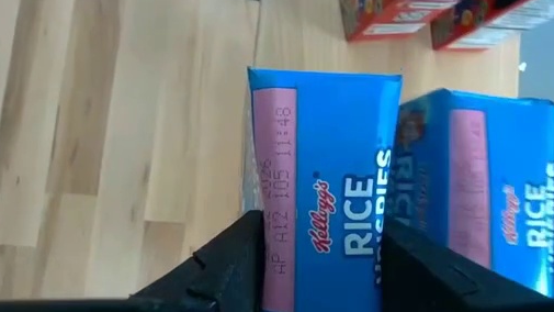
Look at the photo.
Q: What is the distance between the camera and point (531, 171)? (Unit: inches)
A: The depth is 4.1 in.
Q: What's the distance from my viewpoint to point (187, 199)? (Unit: inches)
A: Looks like 13.7 in.
Q: What's the z-distance of point (224, 244) from the camera? (Unit: inches)
A: Roughly 3.2 in from the viewpoint.
Q: Depth of point (148, 47) minus depth of point (260, 12)? (Unit: inches)
A: Approximately 5.0 in.
Q: 10 in — is point (31, 289) closer than that to the camera?
A: no
Q: How far is point (31, 289) away from point (29, 32)? (Unit: inches)
A: Best guess: 9.1 in.
